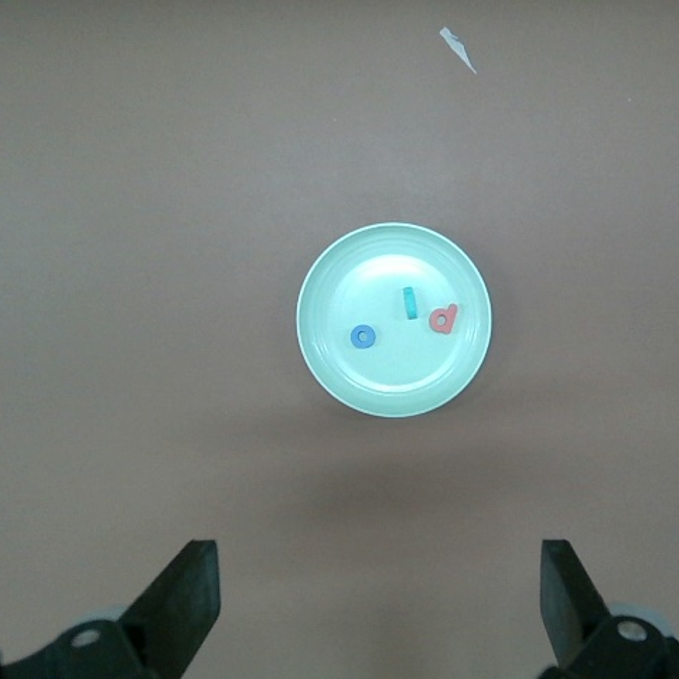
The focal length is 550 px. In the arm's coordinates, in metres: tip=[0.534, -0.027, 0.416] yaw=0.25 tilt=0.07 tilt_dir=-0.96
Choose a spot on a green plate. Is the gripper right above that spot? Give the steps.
Green plate: at (385, 345)
Going straight down, the gripper lands at: (397, 345)
Gap right in the picture ≈ -0.013 m
Gap up in the picture ≈ -0.001 m
Picture right, in the arm's axes = (cos(yaw), sin(yaw)) = (cos(0.25), sin(0.25)) = (0.969, 0.247)
Picture up, in the arm's axes = (-sin(yaw), cos(yaw)) = (-0.247, 0.969)
Move = gap right · picture right + gap up · picture up = -0.013 · (0.969, 0.247) + (-0.001) · (-0.247, 0.969) = (-0.012, -0.004) m
Target = tip + move = (0.534, -0.027) + (-0.012, -0.004) = (0.522, -0.031) m
Length of the move = √((-0.012)² + (-0.004)²) = 0.013 m
Lined up (within 0.02 m)? 0.013 < 0.02, so yes
